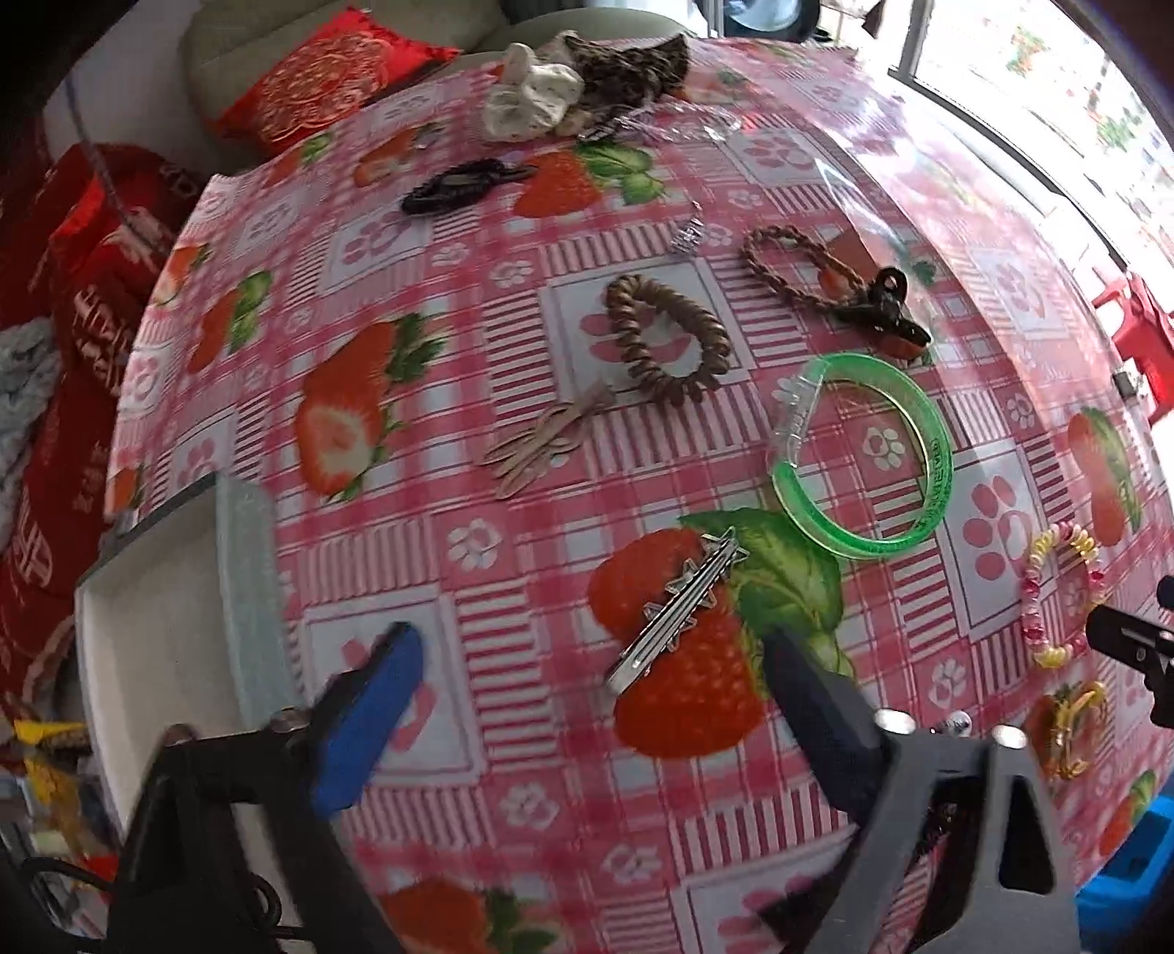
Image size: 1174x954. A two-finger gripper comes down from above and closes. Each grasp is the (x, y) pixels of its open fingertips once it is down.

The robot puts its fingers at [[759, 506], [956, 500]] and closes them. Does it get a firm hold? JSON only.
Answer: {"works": true}

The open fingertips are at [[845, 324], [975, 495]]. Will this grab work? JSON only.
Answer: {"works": false, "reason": "slips"}

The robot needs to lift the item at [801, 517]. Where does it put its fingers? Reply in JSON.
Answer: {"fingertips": [[784, 366], [930, 551]]}

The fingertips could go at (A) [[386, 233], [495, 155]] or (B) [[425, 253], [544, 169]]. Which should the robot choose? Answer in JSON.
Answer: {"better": "A", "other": "misses"}

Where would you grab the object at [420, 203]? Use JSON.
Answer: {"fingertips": [[393, 211], [523, 170]]}

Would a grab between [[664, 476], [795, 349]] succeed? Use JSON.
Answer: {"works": false, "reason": "slips"}

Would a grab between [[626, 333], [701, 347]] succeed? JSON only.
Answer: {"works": false, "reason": "too_narrow"}

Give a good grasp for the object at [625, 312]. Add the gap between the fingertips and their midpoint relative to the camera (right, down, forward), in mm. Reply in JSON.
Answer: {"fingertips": [[592, 365], [724, 317]], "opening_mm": 57, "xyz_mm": [27, -62, 164]}

